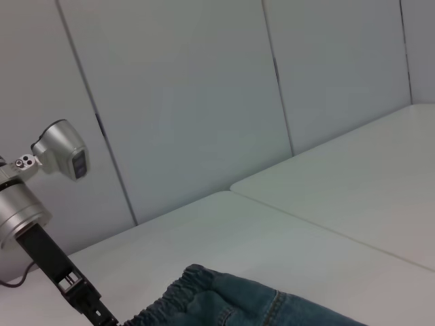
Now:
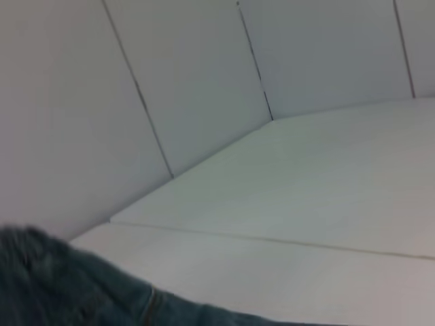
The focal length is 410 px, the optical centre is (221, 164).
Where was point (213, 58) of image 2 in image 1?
[357, 33]
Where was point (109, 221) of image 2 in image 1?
[228, 189]
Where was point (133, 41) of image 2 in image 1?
[277, 15]
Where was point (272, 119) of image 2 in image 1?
[411, 103]
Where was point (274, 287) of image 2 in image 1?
[385, 308]
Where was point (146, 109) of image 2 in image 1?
[278, 85]
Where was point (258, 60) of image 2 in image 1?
[408, 38]
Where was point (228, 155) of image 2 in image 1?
[354, 138]
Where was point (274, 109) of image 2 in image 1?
[417, 93]
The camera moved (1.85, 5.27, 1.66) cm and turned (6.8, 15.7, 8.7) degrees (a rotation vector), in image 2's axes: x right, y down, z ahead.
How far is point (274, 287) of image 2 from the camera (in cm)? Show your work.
In image 1: (385, 308)
Lens distortion: small
Corrected for the turn = (385, 308) rotated by (-6.8, -15.7, -8.7) degrees = (292, 334)
Disparity in y = 334 − 287 = 47 px
Pixels from centre = 334 − 164 = 170 px
Depth = (focal length × move down − pixels from centre × move ahead) / disparity = (410 × 5.27 − 170 × 1.66) / 47 = (2160.7 − 282.2) / 47 = 1878.5 / 47 = 40.0 cm
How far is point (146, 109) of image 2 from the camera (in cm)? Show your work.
In image 1: (278, 85)
Lens distortion: small
Corrected for the turn = (278, 85) rotated by (-6.8, -15.7, -8.7) degrees = (156, 135)
Disparity in y = 135 − 109 = 26 px
Pixels from centre = 135 − 164 = -29 px
Depth = (focal length × move down − pixels from centre × move ahead) / disparity = (410 × 5.27 − (-29) × 1.66) / 26 = (2160.7 − (-48.14)) / 26 = 2208.84 / 26 = 85.0 cm
